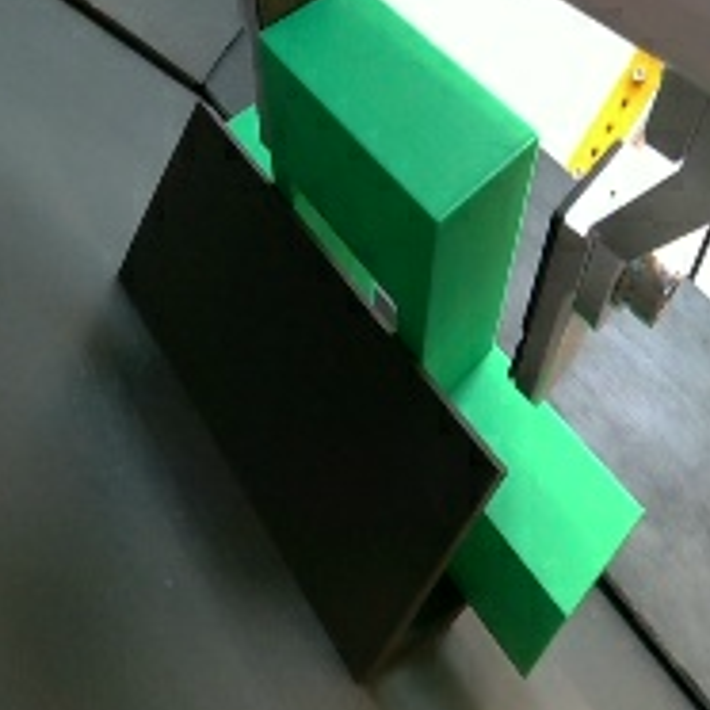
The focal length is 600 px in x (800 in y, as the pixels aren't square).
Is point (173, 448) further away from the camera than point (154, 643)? Yes.
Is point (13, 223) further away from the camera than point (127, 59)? No.
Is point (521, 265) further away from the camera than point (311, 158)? Yes.
